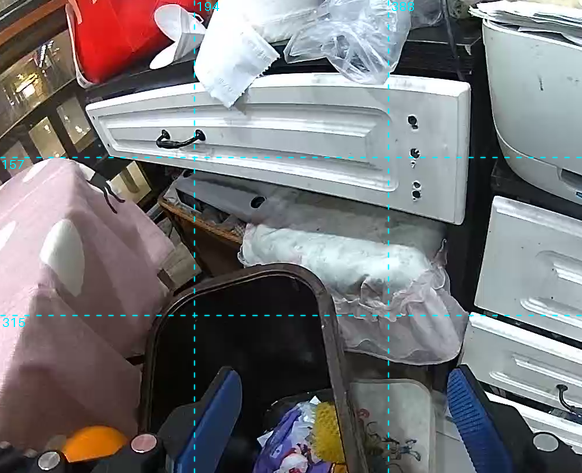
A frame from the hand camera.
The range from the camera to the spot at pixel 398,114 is 28 cm.
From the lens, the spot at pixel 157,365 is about 35 cm away.
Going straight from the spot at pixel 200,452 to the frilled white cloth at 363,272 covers 37 cm.
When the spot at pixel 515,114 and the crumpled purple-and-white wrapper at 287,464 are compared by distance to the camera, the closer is the spot at pixel 515,114.
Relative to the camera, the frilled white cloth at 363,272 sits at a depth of 43 cm.
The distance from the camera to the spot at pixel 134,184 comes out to 128 cm.
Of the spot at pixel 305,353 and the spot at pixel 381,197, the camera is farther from the spot at pixel 305,353.
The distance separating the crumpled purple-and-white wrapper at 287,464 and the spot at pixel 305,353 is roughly 16 cm.
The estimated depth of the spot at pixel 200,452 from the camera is 8 cm.
